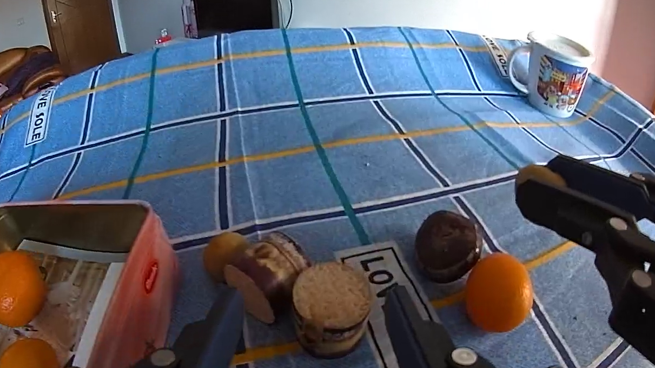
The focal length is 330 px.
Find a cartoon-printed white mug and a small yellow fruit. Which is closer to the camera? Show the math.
Cartoon-printed white mug: at (558, 68), depth ~ 29.2 cm
Small yellow fruit: at (224, 246), depth ~ 15.9 cm
Comparison: 15.9 < 29.2
Closer to the camera: small yellow fruit
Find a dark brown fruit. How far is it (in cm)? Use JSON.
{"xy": [447, 239], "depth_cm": 15.9}
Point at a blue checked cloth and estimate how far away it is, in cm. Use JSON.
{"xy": [332, 138], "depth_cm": 27.4}
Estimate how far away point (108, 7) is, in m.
2.943
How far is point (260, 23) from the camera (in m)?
1.429
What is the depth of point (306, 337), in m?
0.128
